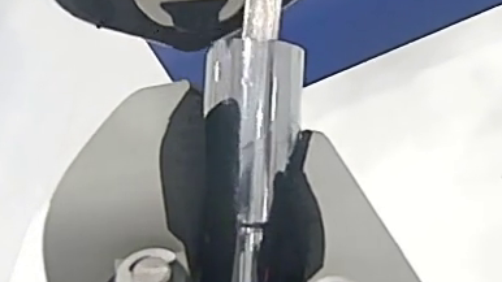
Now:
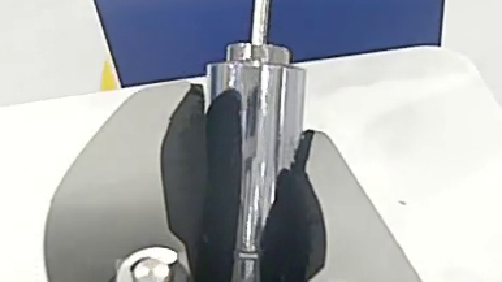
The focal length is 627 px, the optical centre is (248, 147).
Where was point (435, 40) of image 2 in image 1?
out of view
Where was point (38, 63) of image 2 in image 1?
hidden
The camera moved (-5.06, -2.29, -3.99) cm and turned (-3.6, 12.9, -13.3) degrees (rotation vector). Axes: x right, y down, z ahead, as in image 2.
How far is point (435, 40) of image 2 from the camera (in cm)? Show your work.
Same point in image 1: out of view, so can't triangulate
Depth ≈ 76.5 cm
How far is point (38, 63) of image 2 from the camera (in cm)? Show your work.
Same point in image 1: hidden, so can't triangulate
Depth ≈ 190.1 cm
